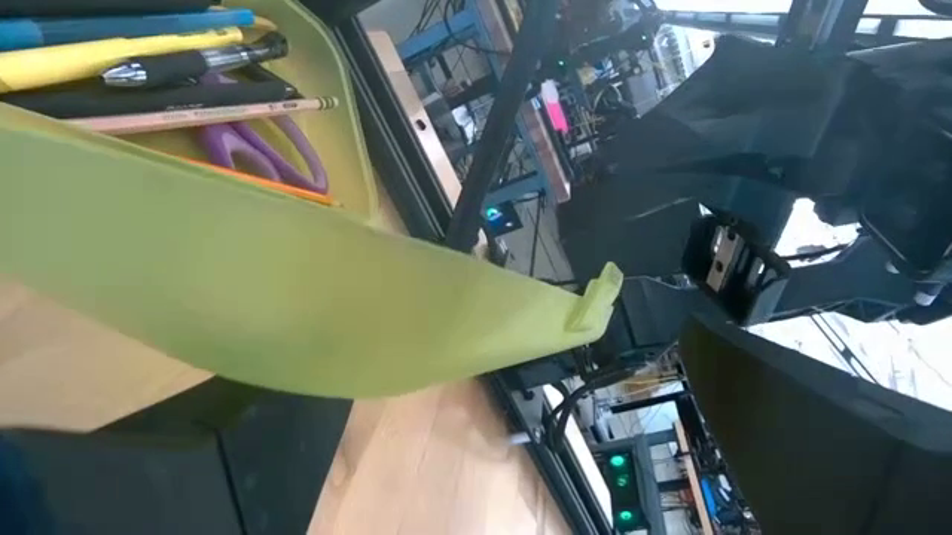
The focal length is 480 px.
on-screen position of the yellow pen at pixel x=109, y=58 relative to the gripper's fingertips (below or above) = above
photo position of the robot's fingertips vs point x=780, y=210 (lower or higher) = lower
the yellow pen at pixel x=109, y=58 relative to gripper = 142 millimetres to the left, 65 millimetres up, 89 millimetres forward
